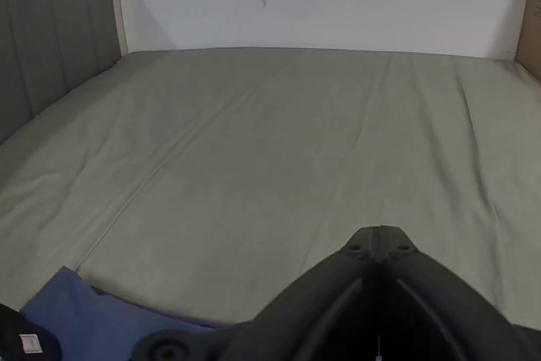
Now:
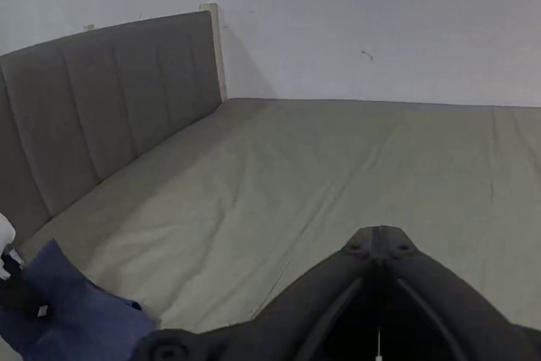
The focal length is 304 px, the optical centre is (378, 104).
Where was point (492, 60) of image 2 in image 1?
[392, 4]
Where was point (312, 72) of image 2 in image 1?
[206, 20]
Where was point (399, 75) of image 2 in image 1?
[293, 20]
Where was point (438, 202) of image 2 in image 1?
[294, 144]
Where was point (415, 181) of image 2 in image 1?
[277, 123]
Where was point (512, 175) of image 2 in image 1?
[388, 118]
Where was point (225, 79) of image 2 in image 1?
[124, 33]
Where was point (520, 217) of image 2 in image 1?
[383, 162]
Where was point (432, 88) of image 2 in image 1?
[328, 33]
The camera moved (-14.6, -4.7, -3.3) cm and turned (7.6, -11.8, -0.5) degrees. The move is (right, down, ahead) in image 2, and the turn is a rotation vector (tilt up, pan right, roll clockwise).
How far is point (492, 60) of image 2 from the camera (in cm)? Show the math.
In image 1: (392, 4)
Lens distortion: too large to triangulate
Estimated depth: about 99.3 cm
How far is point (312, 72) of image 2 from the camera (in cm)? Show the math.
In image 1: (206, 20)
Lens distortion: too large to triangulate
Estimated depth: about 107.8 cm
